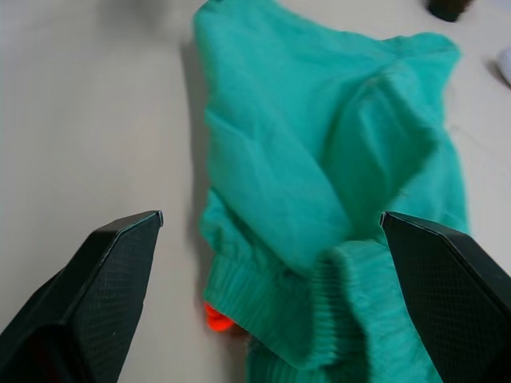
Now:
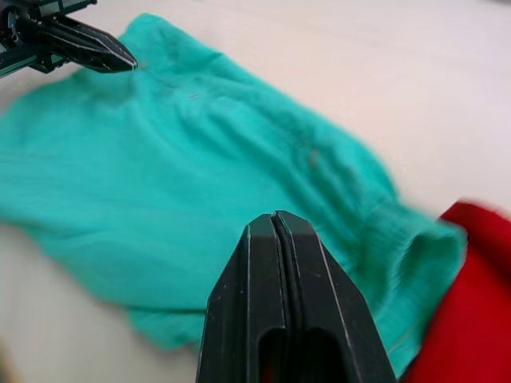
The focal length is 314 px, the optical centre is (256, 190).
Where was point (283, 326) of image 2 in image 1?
on the gripper
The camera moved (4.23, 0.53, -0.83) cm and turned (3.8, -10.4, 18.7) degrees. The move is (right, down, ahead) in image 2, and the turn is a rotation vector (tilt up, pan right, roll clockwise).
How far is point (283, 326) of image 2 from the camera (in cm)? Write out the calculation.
Same point in image 1: it moves with the camera, so can't triangulate
Depth by eye ≈ 5.6 cm
